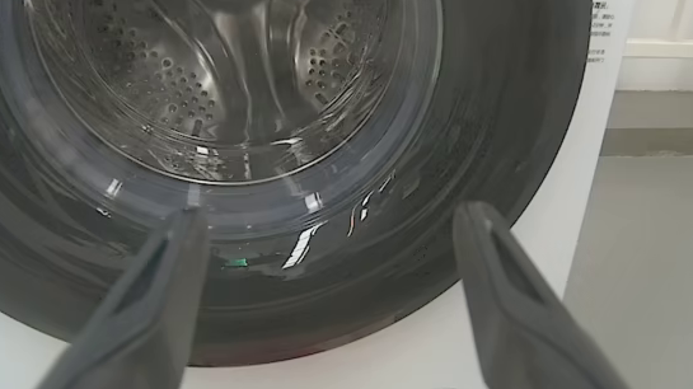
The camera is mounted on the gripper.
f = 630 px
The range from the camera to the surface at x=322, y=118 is 47.7 cm.
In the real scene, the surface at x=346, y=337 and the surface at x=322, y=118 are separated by 17.0 cm, point to point.
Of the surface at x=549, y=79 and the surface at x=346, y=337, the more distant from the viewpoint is the surface at x=346, y=337.
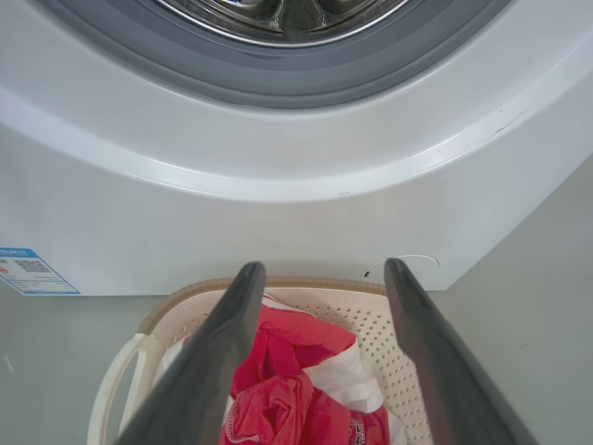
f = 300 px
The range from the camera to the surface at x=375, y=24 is 18.7 cm.
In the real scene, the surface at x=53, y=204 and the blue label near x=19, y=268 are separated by 14.6 cm, point to point.
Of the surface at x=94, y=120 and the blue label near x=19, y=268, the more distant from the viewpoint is the blue label near x=19, y=268.
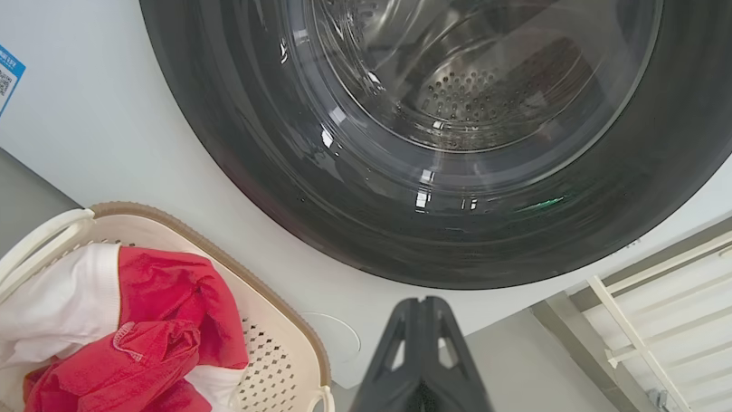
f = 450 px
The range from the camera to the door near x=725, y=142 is 31.1 cm.
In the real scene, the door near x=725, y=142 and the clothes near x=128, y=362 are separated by 50.2 cm, point to point.
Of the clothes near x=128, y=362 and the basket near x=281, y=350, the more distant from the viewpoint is the basket.
